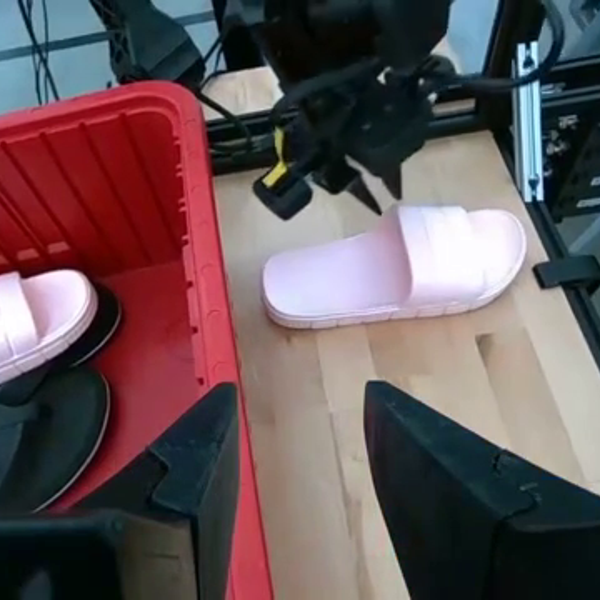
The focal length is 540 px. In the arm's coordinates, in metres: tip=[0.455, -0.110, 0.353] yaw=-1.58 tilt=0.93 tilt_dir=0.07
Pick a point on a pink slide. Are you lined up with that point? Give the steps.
Pink slide: pixel (427, 267)
Where the gripper would land, going straight down: (319, 584)
Gap right in the image: about 0.111 m
Gap up in the image: about 0.238 m
Image right, in the arm's axes = (cos(yaw), sin(yaw)) = (cos(-1.58), sin(-1.58)) = (-0.009, -1.000)
Image up, in the arm's axes = (-sin(yaw), cos(yaw)) = (1.000, -0.009)
Move = gap right * image right + gap up * image up = 0.111 * (-0.009, -1.000) + 0.238 * (1.000, -0.009) = (0.237, -0.113) m
New position = tip + move = (0.455, -0.110) + (0.237, -0.113) = (0.692, -0.223) m
Distance to move = sqrt(0.237^2 + (-0.113)^2) = 0.263 m
Lined up (within 0.02 m)? 0.263 >= 0.02, so no
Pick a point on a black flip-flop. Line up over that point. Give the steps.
Black flip-flop: pixel (99, 334)
Where the gripper would land, going straight down: (319, 584)
Gap right in the image: about -0.193 m
Gap up in the image: about 0.213 m
Image right, in the arm's axes = (cos(yaw), sin(yaw)) = (cos(-1.58), sin(-1.58)) = (-0.009, -1.000)
Image up, in the arm's axes = (-sin(yaw), cos(yaw)) = (1.000, -0.009)
Move = gap right * image right + gap up * image up = -0.193 * (-0.009, -1.000) + 0.213 * (1.000, -0.009) = (0.215, 0.191) m
New position = tip + move = (0.455, -0.110) + (0.215, 0.191) = (0.670, 0.081) m
Distance to move = sqrt(0.215^2 + 0.191^2) = 0.288 m
Lined up to begin with (within 0.02 m)? 0.288 >= 0.02, so no
